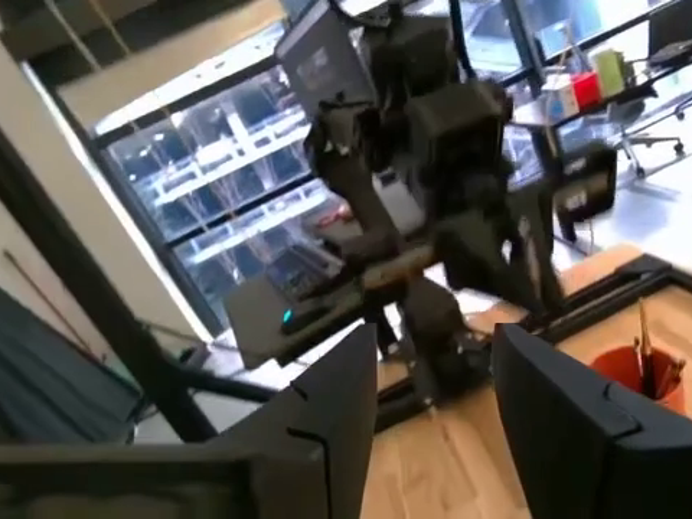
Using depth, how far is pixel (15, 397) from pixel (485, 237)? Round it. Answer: 2.9 m
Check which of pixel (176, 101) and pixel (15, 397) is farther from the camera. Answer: pixel (176, 101)
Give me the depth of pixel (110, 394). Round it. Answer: 3.2 m
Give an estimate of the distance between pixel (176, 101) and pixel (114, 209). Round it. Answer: 0.9 m
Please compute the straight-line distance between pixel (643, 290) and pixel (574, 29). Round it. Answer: 3.4 m
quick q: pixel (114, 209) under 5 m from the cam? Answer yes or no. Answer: yes
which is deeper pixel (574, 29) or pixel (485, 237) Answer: pixel (574, 29)
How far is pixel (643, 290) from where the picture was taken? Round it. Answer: 0.7 m
